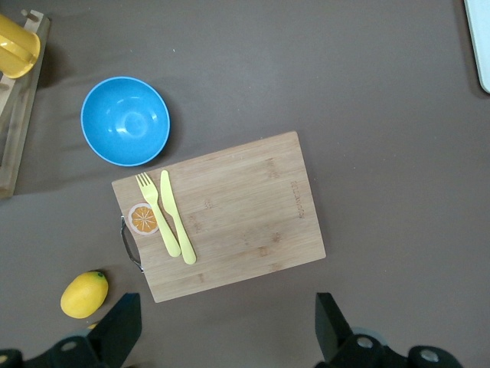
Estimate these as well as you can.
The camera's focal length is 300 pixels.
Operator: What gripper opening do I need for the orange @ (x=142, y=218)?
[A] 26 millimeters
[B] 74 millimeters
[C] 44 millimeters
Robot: [C]
